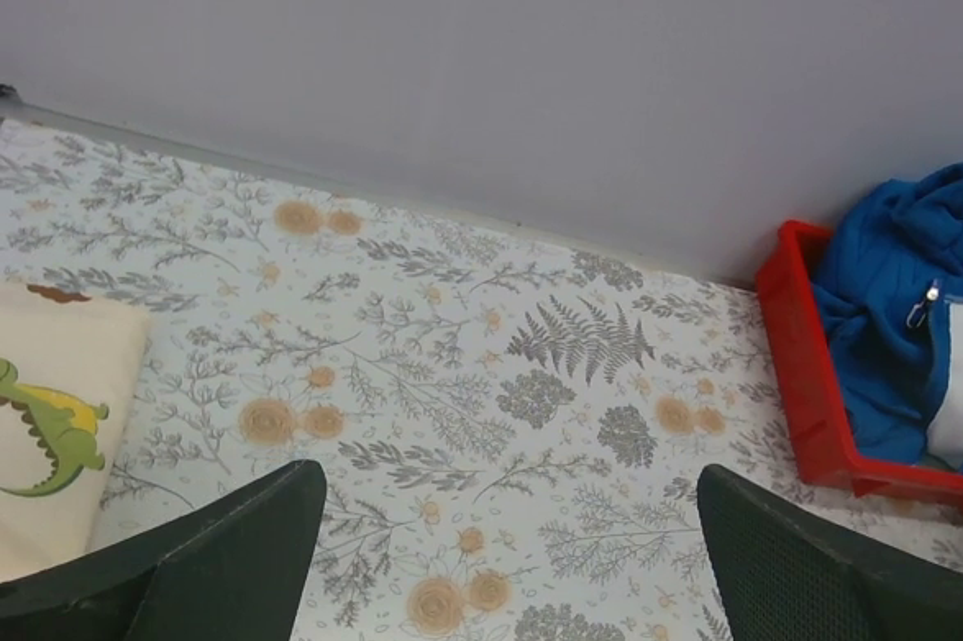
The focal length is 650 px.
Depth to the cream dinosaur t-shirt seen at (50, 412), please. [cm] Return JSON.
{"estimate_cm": 38.3}

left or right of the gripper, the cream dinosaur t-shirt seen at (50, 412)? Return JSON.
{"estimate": "left"}

